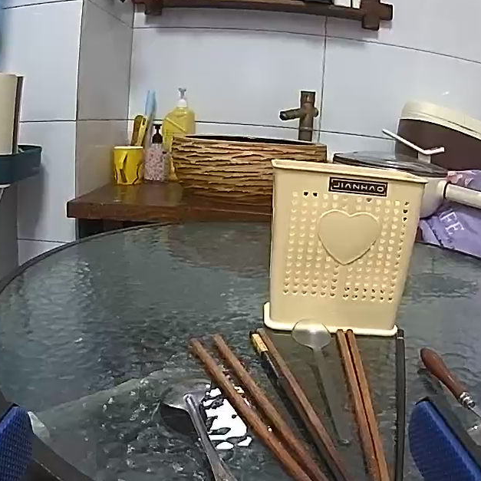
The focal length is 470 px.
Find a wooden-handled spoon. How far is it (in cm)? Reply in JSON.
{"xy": [444, 373], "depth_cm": 35.6}
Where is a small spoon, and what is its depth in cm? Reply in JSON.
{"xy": [319, 358], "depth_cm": 39.3}
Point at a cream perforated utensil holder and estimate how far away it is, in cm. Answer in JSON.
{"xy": [342, 255], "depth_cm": 42.3}
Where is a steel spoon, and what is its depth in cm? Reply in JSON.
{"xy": [204, 439], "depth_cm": 28.7}
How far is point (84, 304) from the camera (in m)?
0.488
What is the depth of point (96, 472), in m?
0.250
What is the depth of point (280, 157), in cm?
100.3
